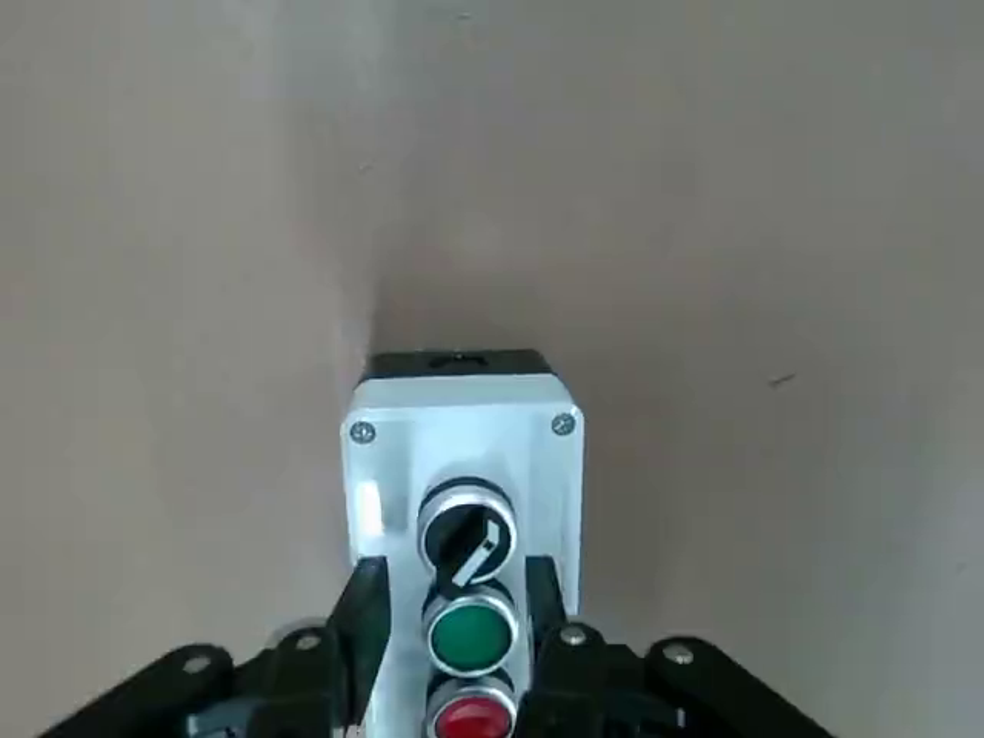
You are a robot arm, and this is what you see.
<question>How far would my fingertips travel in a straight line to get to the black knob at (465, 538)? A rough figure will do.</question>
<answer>1 centimetre</answer>
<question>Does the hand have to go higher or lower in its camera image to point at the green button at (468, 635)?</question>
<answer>down</answer>
